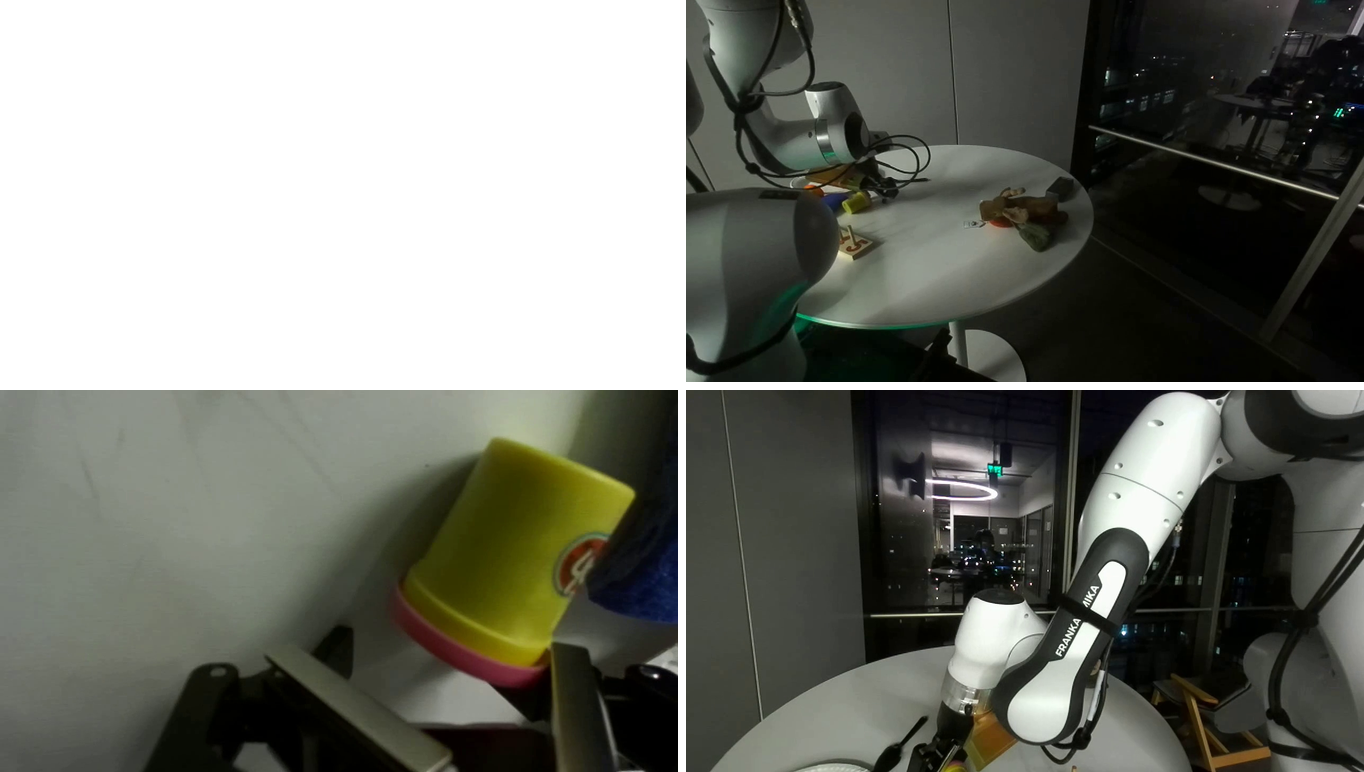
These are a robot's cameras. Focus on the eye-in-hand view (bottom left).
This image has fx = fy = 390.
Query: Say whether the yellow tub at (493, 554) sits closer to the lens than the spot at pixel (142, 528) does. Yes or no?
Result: yes
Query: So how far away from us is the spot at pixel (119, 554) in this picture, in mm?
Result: I'd say 131 mm.
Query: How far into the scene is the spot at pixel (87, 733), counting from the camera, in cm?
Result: Roughly 18.7 cm from the viewpoint.
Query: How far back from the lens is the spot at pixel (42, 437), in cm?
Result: 10.8 cm.
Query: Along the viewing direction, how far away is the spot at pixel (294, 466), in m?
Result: Around 0.118 m.
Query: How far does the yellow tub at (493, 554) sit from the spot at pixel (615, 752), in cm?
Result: Looks like 4.9 cm.
